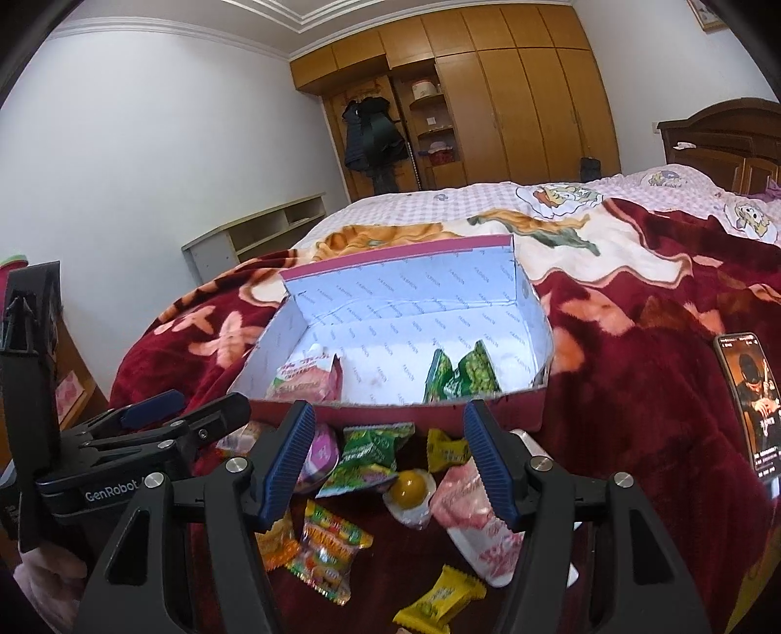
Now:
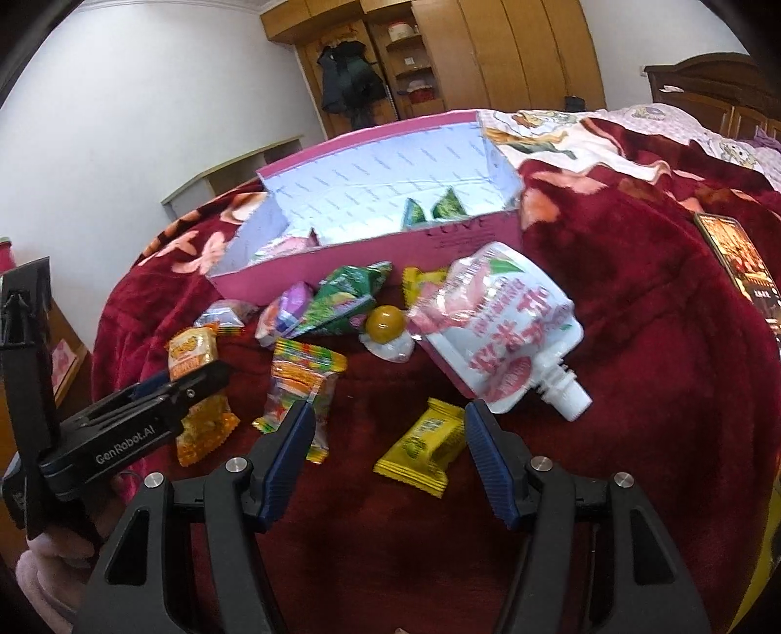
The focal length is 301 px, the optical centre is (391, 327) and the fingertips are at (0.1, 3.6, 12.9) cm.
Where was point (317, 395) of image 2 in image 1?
[345, 561]
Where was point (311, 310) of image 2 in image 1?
[338, 471]
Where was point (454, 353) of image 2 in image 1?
[468, 546]
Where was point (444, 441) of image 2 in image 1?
[452, 607]
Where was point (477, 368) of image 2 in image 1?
[485, 560]
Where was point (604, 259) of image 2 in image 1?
[621, 423]
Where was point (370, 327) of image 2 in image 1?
[393, 493]
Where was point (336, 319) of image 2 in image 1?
[362, 487]
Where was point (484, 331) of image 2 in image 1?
[497, 534]
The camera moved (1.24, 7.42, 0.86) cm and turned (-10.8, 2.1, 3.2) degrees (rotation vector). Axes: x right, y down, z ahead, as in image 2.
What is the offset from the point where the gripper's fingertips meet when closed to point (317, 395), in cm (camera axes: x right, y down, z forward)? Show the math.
In image 1: (345, 561)
Lens distortion: too large to triangulate
Depth by eye ≈ 14.3 cm
Right of the camera ≈ -3.7 cm
Down from the camera ≈ 3.3 cm
Offset = (right, down, depth) - fingertips = (-3.7, 3.3, 14.3) - (0.1, 3.6, 12.9) = (-3.8, -0.3, 1.4) cm
If I closed now, would that point be between the fingertips? maybe
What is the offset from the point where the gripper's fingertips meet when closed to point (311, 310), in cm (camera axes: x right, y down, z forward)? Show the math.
In image 1: (338, 471)
Lens distortion: too large to triangulate
Depth by eye ≈ 18.5 cm
Right of the camera ≈ -5.1 cm
Down from the camera ≈ -1.1 cm
Offset = (right, down, depth) - fingertips = (-5.1, -1.1, 18.5) - (0.1, 3.6, 12.9) = (-5.2, -4.7, 5.6) cm
If I closed now, would that point be between the fingertips? no
